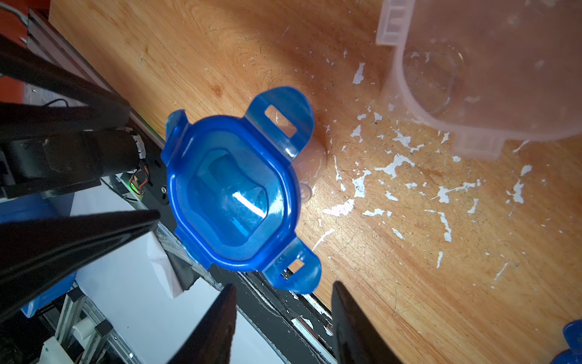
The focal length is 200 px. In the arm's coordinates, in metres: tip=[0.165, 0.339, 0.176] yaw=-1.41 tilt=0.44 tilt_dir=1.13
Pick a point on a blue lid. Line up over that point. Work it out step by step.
Blue lid: pixel (227, 157)
Where the gripper would land: (296, 272)
Offset right in the image ≈ -0.038 m
Offset up in the image ≈ 0.056 m
Image right, in the arm's axes = (cos(yaw), sin(yaw)) = (cos(-1.41), sin(-1.41)) = (0.160, -0.987)
Image up, in the arm's axes = (-sin(yaw), cos(yaw)) = (0.987, 0.160)
Move = offset right · image right + offset up · image up = -0.038 · (0.160, -0.987) + 0.056 · (0.987, 0.160) = (0.049, 0.046) m
Target = tip + move = (0.165, 0.339) + (0.049, 0.046) = (0.214, 0.385) m
Distance to move = √(0.049² + 0.046²) = 0.067 m
Lined up before the move (within 0.02 m)? 0.067 ≥ 0.02, so no
